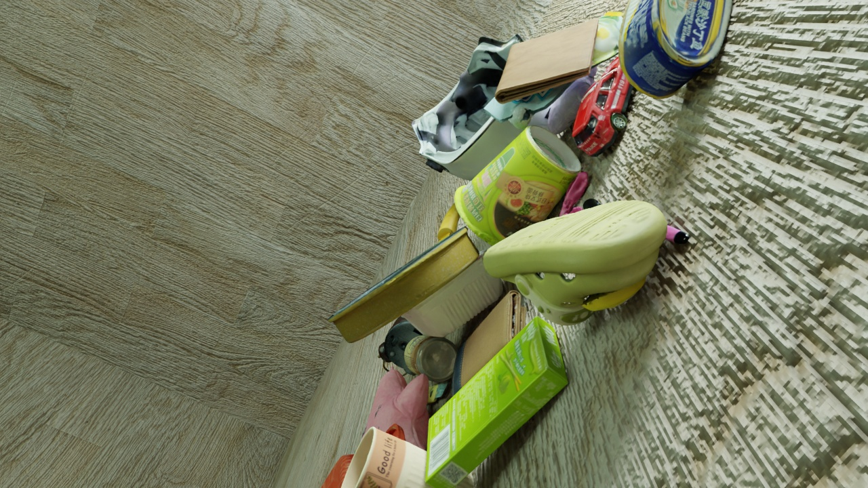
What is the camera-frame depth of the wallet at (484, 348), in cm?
67.0
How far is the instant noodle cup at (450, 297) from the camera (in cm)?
81.2
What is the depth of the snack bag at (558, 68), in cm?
74.3
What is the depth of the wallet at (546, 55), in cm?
71.9
